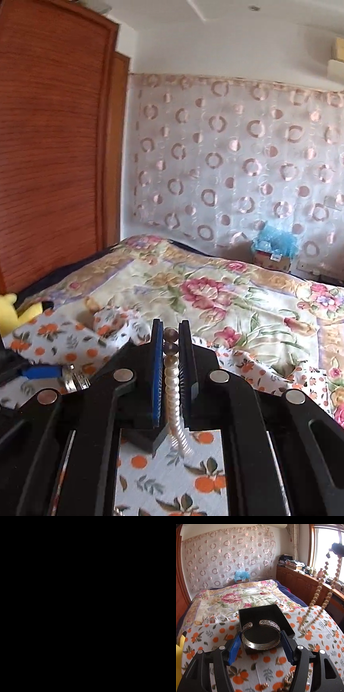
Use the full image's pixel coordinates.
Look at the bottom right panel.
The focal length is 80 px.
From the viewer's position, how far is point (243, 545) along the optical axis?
4.549 ft

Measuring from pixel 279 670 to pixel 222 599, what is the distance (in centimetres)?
99.1

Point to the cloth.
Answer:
[332,633]

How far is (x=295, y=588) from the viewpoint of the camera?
1553 millimetres

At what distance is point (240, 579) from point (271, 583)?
2.642 feet

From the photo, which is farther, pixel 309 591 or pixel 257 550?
pixel 257 550

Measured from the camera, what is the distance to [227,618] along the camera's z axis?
0.562m

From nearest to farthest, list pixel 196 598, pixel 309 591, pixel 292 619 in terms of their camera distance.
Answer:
pixel 292 619, pixel 196 598, pixel 309 591

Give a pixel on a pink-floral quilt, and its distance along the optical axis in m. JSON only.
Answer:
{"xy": [235, 596], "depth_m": 0.992}

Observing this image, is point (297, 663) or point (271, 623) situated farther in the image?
point (271, 623)

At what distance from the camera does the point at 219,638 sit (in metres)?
0.217

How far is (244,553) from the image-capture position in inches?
59.93

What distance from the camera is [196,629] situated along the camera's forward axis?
0.756ft

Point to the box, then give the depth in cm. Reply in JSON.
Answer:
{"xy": [261, 614], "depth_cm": 26.8}

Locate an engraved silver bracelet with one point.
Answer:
(261,636)

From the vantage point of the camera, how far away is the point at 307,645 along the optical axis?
20.1 cm

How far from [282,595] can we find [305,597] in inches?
25.74

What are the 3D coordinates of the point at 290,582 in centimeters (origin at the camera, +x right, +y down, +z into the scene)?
(69.2, -59.2, 168.9)

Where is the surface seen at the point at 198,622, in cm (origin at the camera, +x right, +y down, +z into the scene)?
(-57.4, 12.4, 56.3)

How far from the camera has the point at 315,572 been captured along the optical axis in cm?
120.6

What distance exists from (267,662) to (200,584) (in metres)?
2.118
